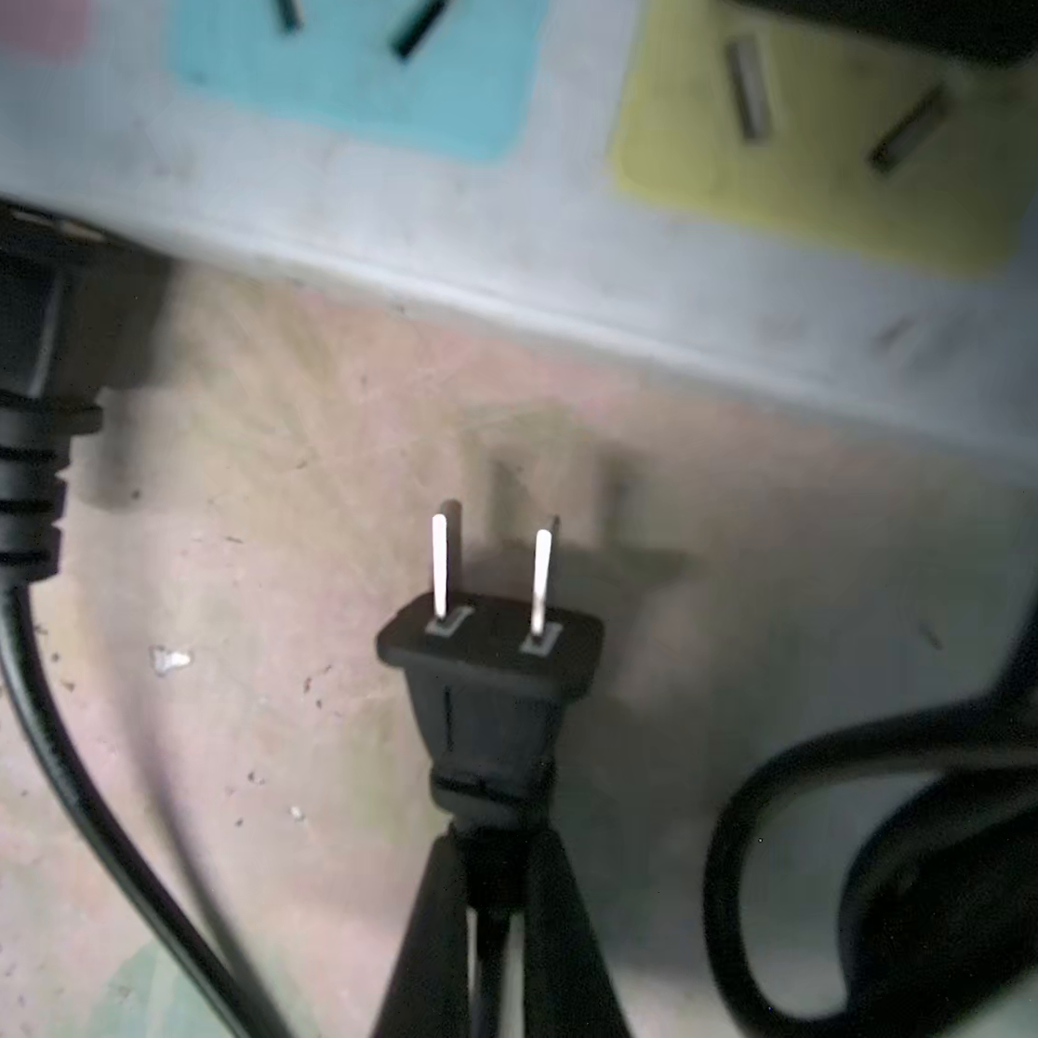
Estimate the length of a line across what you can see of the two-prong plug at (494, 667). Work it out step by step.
True size ≈ 2.6 cm
Edges: (383, 629), (578, 696)
Size in the image = √((578 - 383)² + (696 - 629)²) = 206 px
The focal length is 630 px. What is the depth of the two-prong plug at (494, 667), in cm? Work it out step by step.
Depth = focal length × true size / size in the image = 630 × 2.6 / 206 = 8.0 cm
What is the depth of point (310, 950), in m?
0.107
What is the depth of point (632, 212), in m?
0.061
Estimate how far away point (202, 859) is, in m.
0.107
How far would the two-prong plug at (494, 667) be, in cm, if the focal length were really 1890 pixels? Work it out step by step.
Depth = focal length × true size / size in the image = 1890 × 2.6 / 206 = 23.9 cm
